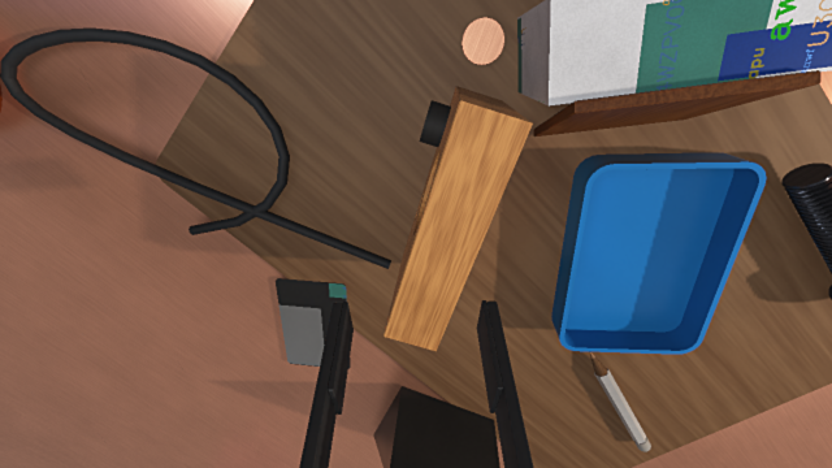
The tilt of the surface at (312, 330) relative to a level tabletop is 0 deg.
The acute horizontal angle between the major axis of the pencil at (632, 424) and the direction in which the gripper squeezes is 57 deg.
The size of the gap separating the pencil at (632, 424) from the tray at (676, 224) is 0.015 metres.
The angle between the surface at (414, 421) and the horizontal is 90 deg.
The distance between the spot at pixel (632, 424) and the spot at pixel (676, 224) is 0.174 metres.
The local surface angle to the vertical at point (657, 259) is 90 deg.
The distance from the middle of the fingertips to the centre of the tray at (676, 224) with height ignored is 0.137 metres.
